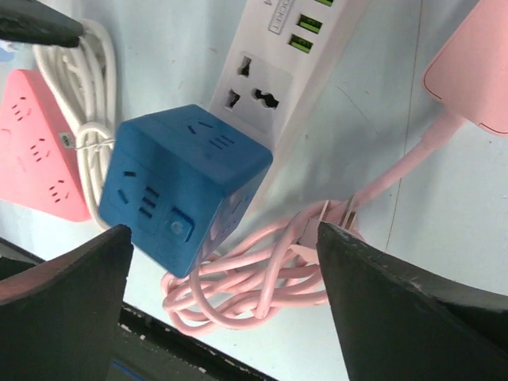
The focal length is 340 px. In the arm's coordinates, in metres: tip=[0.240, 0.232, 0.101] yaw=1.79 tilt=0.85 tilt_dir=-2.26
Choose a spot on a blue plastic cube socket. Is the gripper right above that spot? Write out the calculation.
Blue plastic cube socket: at (188, 168)
Going straight down, the gripper lands at: (302, 191)
Error right in the image ≈ -0.013 m
Error up in the image ≈ 0.028 m
Image right, in the arm's axes = (cos(yaw), sin(yaw)) = (cos(1.79), sin(1.79)) = (-0.217, 0.976)
Image up, in the arm's axes = (-sin(yaw), cos(yaw)) = (-0.976, -0.217)
Move = error right × image right + error up × image up = -0.013 × (-0.217, 0.976) + 0.028 × (-0.976, -0.217) = (-0.025, -0.019) m
New position = tip + move = (0.240, 0.232) + (-0.025, -0.019) = (0.215, 0.213) m
Distance to move = √((-0.025)² + (-0.019)²) = 0.031 m
Lined up (within 0.02 m)? 0.031 ≥ 0.02, so no
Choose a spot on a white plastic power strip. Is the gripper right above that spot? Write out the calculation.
White plastic power strip: at (293, 33)
Going straight down, the gripper lands at: (302, 191)
Error right in the image ≈ 0.005 m (as if seen from straight overhead; perspective puts the point's pixel left of the landing spot)
Error up in the image ≈ 0.087 m
Image right, in the arm's axes = (cos(yaw), sin(yaw)) = (cos(1.79), sin(1.79)) = (-0.217, 0.976)
Image up, in the arm's axes = (-sin(yaw), cos(yaw)) = (-0.976, -0.217)
Move = error right × image right + error up × image up = 0.005 × (-0.217, 0.976) + 0.087 × (-0.976, -0.217) = (-0.086, -0.014) m
New position = tip + move = (0.240, 0.232) + (-0.086, -0.014) = (0.154, 0.218) m
Distance to move = √((-0.086)² + (-0.014)²) = 0.087 m
Lined up (within 0.02 m)? 0.087 ≥ 0.02, so no
